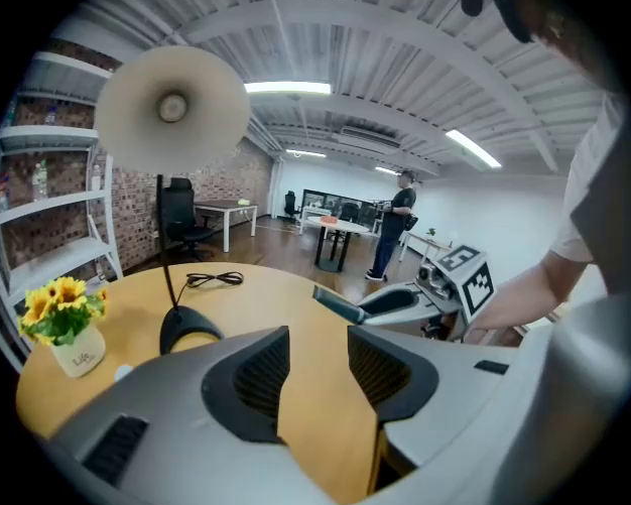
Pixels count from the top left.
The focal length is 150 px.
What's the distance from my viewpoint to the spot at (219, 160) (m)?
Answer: 2.53m
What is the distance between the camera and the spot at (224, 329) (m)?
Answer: 0.32m
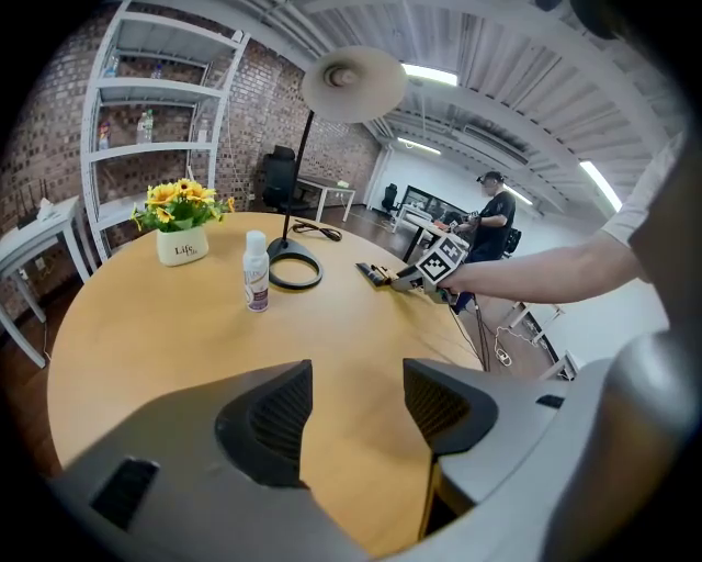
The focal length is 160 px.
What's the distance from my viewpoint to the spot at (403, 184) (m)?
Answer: 5.08m
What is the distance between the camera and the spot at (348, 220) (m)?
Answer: 3.84m
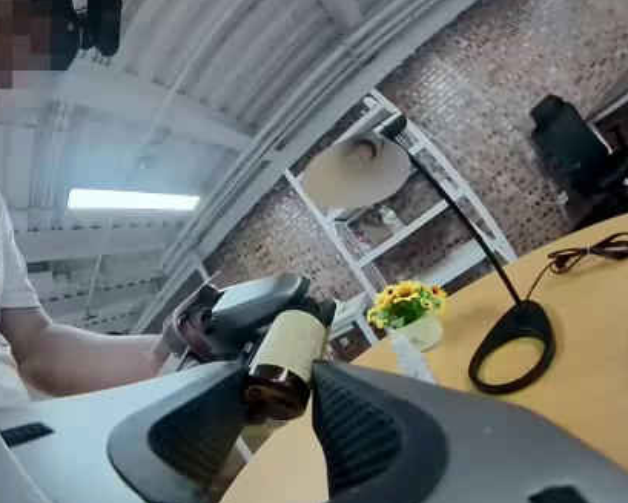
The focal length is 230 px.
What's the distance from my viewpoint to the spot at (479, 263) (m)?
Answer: 1.97m
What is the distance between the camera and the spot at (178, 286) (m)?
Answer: 3.57m
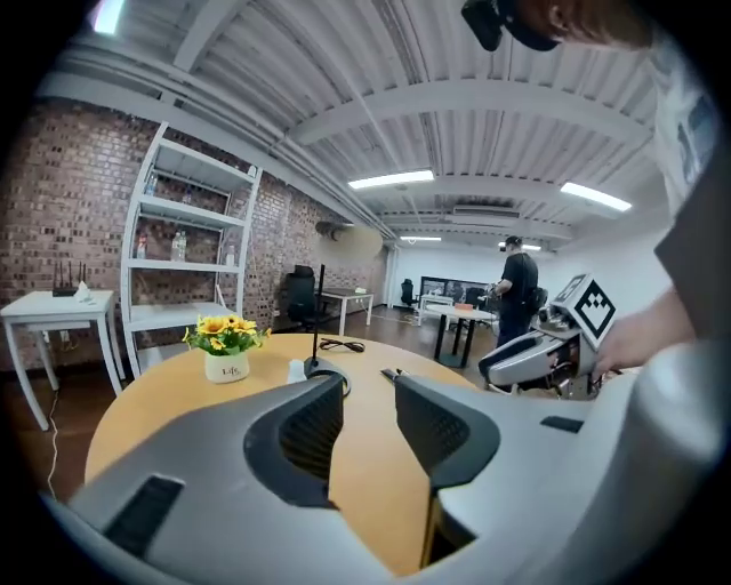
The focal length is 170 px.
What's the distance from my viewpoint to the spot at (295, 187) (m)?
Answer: 2.47m
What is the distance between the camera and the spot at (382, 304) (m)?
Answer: 6.04m
